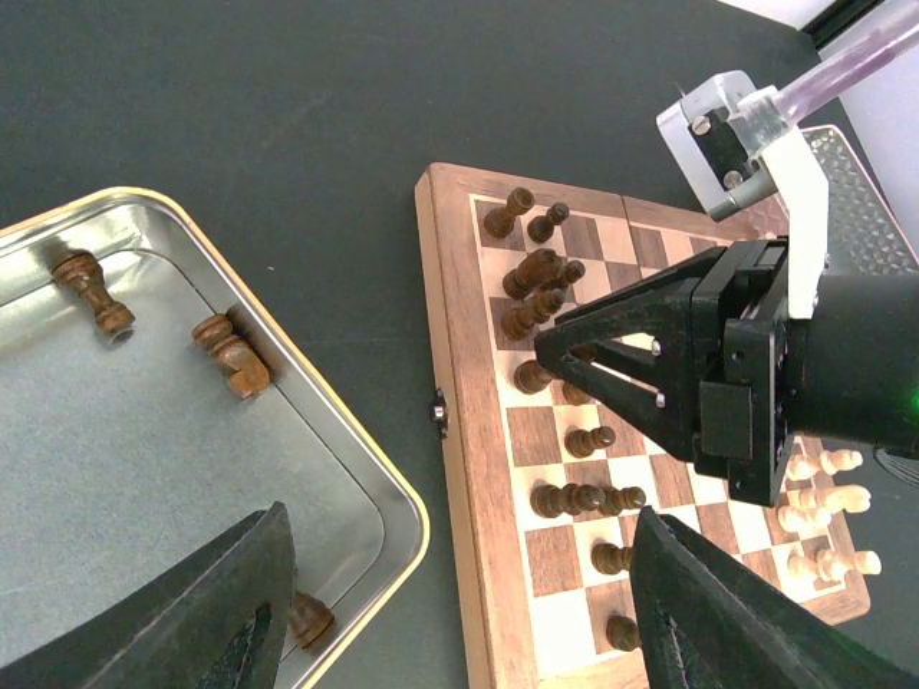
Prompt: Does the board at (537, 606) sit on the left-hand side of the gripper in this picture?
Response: no

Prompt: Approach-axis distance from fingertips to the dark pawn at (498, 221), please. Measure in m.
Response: approx. 0.242 meters

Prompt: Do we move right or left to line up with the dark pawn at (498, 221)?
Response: right

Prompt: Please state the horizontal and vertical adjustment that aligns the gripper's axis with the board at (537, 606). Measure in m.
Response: right: 0.033 meters / down: 0.150 meters

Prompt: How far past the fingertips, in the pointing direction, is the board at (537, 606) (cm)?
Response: approx. 11.3 centimeters

